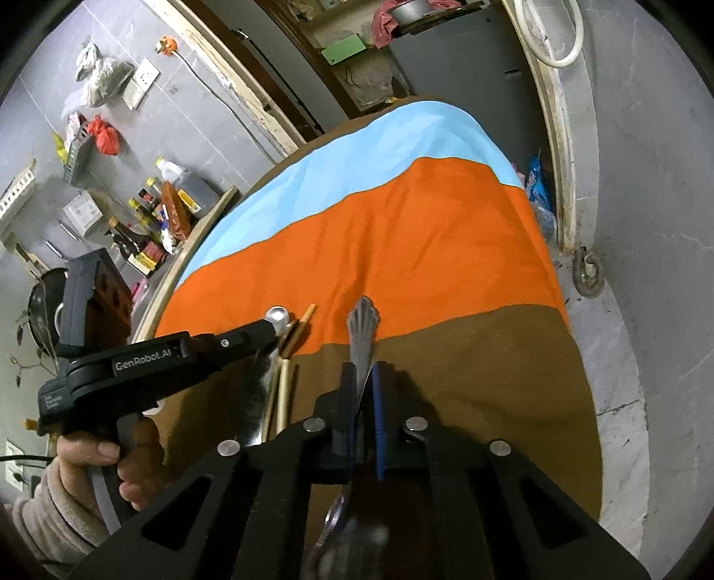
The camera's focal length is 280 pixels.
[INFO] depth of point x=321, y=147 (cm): 35
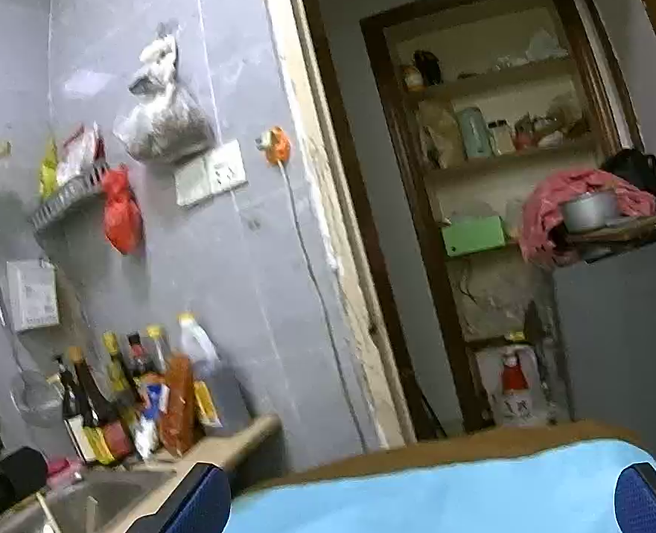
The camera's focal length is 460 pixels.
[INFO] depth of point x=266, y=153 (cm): 83
